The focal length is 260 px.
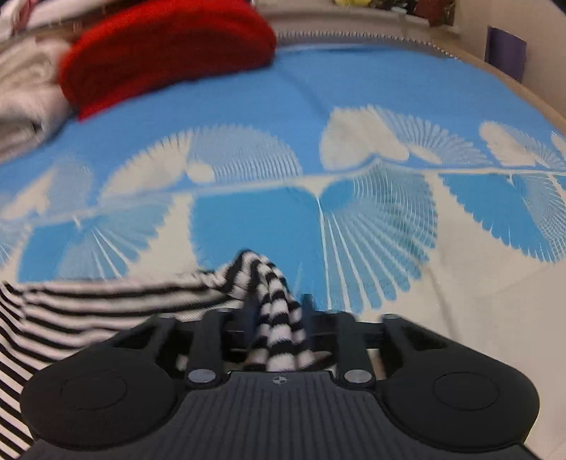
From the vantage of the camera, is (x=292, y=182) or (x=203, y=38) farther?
(x=203, y=38)

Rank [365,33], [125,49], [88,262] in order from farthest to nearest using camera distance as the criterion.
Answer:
[365,33] → [125,49] → [88,262]

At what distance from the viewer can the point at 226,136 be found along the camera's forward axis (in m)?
0.365

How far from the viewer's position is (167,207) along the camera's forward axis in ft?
0.914

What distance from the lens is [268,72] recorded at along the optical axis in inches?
21.53

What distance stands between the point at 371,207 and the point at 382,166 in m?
0.075

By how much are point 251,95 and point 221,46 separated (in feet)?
0.668

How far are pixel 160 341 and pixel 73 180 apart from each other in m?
0.441

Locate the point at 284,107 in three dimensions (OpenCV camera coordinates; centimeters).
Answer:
(0.7, -22.1, 41.0)

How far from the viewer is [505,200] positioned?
0.253 m

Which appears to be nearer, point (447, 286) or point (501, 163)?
point (447, 286)

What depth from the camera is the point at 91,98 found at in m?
0.508

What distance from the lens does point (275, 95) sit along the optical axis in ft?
1.463

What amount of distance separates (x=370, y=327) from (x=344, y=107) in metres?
0.408

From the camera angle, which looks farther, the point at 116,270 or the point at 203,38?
the point at 203,38

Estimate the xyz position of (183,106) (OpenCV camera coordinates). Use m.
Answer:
(-0.195, -0.264, 0.460)

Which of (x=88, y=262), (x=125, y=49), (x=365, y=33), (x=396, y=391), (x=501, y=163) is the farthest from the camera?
(x=365, y=33)

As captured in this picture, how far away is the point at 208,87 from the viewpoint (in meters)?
0.517

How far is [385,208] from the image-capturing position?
0.829ft

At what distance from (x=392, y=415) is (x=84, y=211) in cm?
39.2

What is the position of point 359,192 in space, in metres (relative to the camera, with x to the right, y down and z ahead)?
(0.083, -0.048, 0.269)

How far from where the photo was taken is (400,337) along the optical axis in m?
0.073

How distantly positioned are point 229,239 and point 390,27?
4.119 ft
